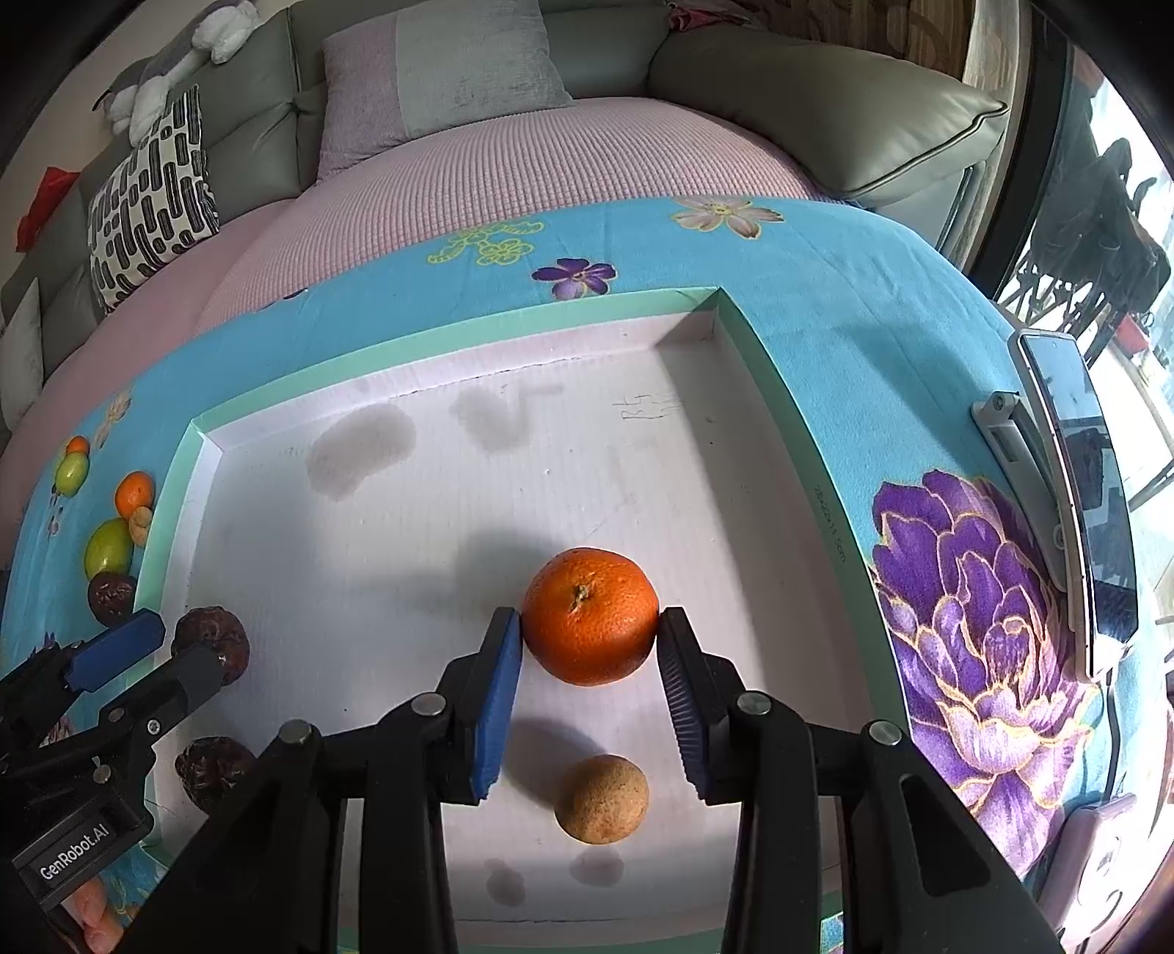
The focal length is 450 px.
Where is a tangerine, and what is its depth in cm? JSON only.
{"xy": [588, 607], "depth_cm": 11.1}
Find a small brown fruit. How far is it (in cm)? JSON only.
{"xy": [601, 806], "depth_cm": 9.6}
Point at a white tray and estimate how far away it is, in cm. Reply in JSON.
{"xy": [365, 518], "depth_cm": 17.1}
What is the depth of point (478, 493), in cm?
17.1
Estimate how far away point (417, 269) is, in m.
0.264
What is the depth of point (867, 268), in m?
0.226
